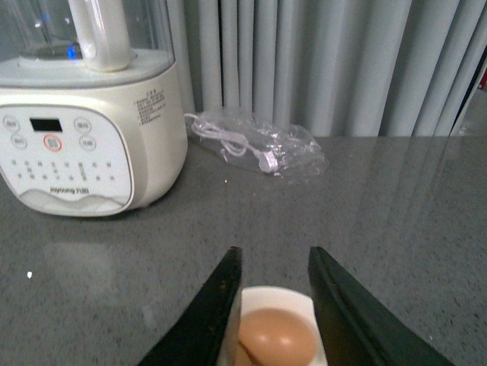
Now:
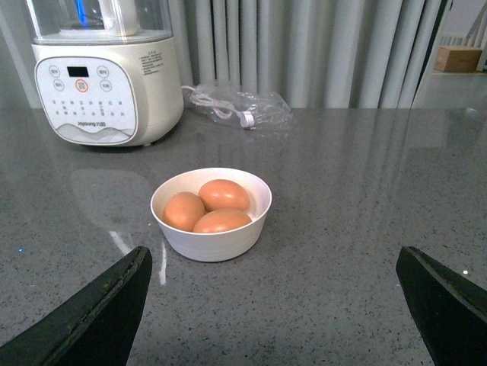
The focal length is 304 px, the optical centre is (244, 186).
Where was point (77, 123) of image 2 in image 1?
[48, 189]
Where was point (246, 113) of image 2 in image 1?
[268, 156]
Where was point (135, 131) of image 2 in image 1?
[131, 198]
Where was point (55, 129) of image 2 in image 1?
[18, 195]
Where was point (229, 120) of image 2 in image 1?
[244, 160]
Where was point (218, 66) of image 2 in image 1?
[227, 88]
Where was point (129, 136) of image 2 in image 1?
[123, 204]
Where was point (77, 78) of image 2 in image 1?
[45, 134]
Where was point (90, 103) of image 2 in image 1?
[67, 165]
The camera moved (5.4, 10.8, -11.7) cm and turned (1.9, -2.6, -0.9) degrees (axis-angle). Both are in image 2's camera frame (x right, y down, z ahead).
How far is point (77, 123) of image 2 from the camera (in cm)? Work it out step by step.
Same point in image 1: (48, 189)
Lens distortion: small
With the camera's turn undone = (48, 189) rotated by (-1.9, 2.6, 0.9) degrees = (67, 196)
Parallax in y = 196 − 123 = 73 px
Pixels from centre = 196 − 186 = 10 px
Depth = (focal length × move down − pixels from centre × move ahead) ÷ parallax = (304 × 10.8 − 10 × (-11.7)) ÷ 73 = (3283.2 − (-117)) ÷ 73 = 3400.2 ÷ 73 = 46.6 cm
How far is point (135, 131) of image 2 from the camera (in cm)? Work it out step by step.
Same point in image 1: (131, 198)
Lens distortion: small
With the camera's turn undone = (131, 198) rotated by (-1.9, 2.6, 0.9) degrees = (146, 206)
Parallax in y = 206 − 131 = 75 px
Pixels from centre = 206 − 186 = 20 px
Depth = (focal length × move down − pixels from centre × move ahead) ÷ parallax = (304 × 10.8 − 20 × (-11.7)) ÷ 75 = (3283.2 − (-234)) ÷ 75 = 3517.2 ÷ 75 = 46.9 cm
